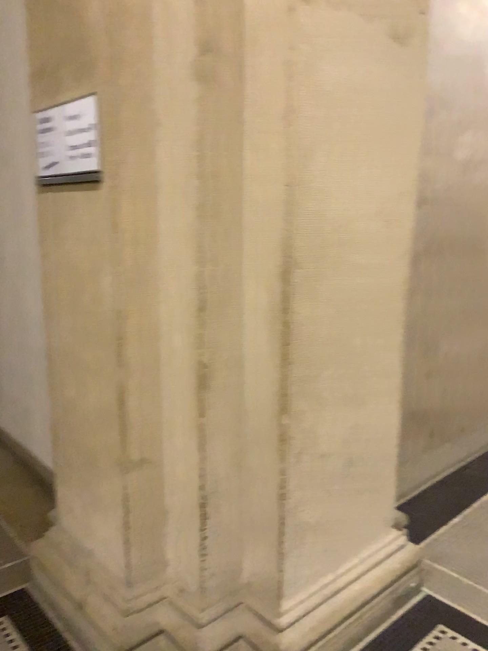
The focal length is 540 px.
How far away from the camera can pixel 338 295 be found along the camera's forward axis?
172 centimetres

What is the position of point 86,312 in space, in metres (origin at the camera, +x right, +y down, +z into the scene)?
(-0.51, -0.03, 1.73)

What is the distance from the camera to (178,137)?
1519mm

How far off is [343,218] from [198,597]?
130 centimetres

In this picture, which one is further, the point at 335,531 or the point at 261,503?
the point at 335,531

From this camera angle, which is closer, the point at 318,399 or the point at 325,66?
the point at 325,66

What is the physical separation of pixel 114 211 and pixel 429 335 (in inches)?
76.0

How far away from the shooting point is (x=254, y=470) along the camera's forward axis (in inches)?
68.1

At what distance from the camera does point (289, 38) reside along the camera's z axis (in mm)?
1434

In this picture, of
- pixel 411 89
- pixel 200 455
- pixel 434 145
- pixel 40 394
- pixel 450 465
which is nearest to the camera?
pixel 200 455

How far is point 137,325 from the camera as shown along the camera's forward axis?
167cm

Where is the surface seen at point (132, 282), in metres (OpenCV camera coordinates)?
(-0.34, -0.12, 1.63)

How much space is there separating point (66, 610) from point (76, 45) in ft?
6.26

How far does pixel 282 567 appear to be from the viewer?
174 cm

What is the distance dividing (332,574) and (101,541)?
0.82m

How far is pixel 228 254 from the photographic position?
162 cm

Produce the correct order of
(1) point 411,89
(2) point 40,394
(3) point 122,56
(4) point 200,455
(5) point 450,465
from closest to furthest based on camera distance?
(3) point 122,56
(4) point 200,455
(1) point 411,89
(2) point 40,394
(5) point 450,465

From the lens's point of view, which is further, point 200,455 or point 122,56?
point 200,455

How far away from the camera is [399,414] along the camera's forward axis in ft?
7.27

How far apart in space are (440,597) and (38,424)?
216 centimetres

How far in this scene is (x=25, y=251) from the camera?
9.07 feet

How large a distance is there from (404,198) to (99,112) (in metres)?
1.05

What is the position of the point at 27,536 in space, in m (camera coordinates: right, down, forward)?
(-1.02, 1.00, 2.54)
